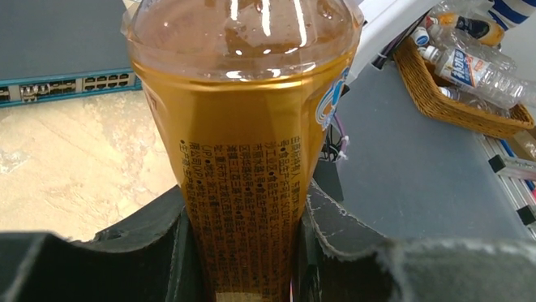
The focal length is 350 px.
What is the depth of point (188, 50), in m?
0.07
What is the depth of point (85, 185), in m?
0.38
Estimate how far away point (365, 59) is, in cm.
43.8
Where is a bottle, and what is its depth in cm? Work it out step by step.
Position in the image: (478, 78)
Opposite edges: (478, 96), (490, 64)
Span in the image = sqrt((490 - 478)^2 + (96 - 64)^2) = 34 px
True span: about 6.8 cm
Depth = focal length * true span / span in the image = 350 * 6.8 / 34 = 70.0 cm
